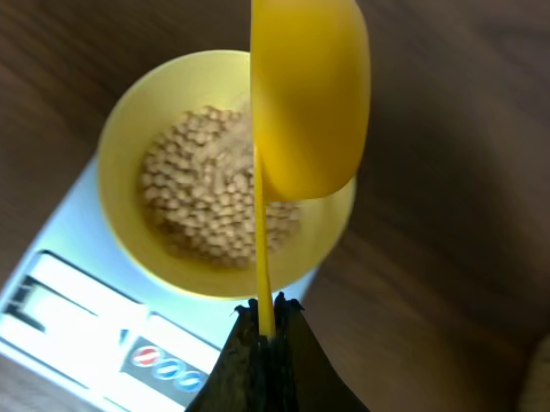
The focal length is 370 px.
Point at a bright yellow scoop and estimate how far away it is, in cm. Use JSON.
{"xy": [312, 76], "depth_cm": 9.5}
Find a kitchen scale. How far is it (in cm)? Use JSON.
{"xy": [120, 338], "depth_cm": 21.2}
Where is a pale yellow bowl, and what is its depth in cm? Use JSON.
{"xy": [202, 79], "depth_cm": 19.2}
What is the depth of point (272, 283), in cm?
17.4
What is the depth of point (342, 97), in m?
0.099
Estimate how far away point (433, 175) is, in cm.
27.8
